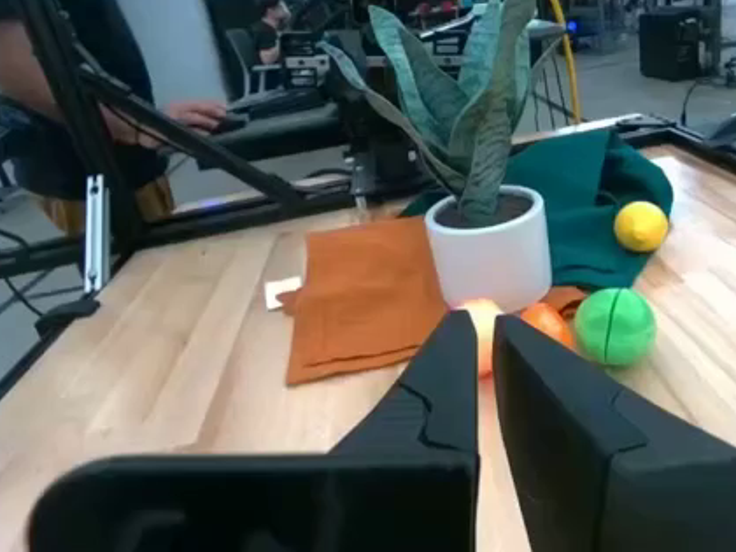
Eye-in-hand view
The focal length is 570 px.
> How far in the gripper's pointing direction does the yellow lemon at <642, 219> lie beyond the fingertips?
36.5 centimetres
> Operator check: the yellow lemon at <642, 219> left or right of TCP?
right
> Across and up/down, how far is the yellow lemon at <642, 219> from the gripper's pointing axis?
right 18.1 centimetres, down 9.8 centimetres
